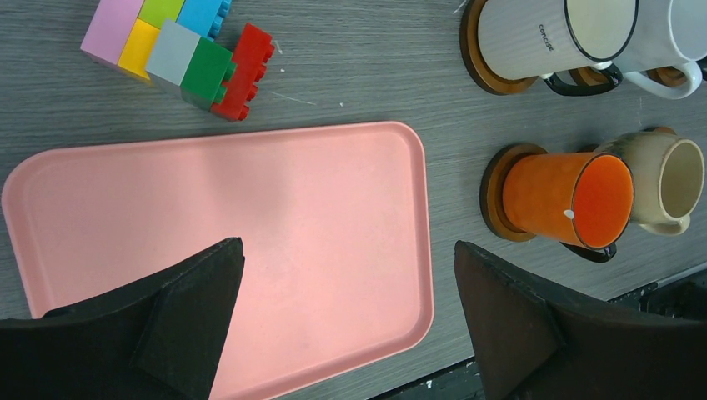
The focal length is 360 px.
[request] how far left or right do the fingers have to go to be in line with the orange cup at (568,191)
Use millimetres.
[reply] Right: 187 millimetres
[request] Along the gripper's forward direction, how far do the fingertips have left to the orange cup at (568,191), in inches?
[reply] 4.8 inches
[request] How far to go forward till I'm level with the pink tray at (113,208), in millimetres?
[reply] 75 millimetres
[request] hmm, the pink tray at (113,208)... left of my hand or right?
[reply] Left
